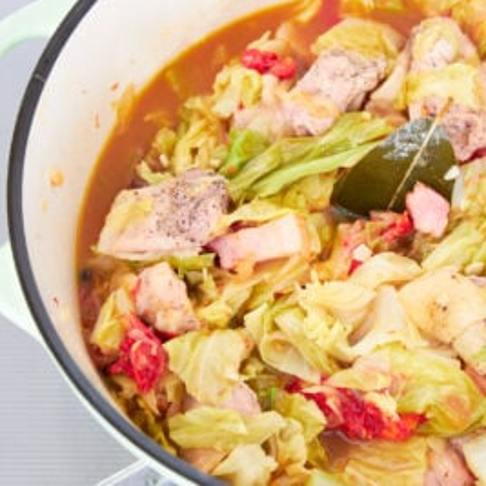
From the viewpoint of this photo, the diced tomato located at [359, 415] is 568 millimetres away.
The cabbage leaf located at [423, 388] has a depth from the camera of 567 millimetres.
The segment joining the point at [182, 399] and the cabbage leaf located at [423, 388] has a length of 81 millimetres.
